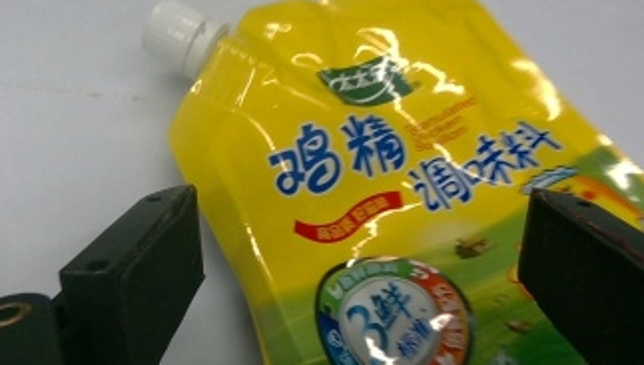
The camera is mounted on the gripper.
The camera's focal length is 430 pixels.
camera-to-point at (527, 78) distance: 17.7 cm
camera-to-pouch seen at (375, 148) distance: 14.3 cm
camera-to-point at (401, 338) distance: 10.7 cm
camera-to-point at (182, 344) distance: 11.4 cm
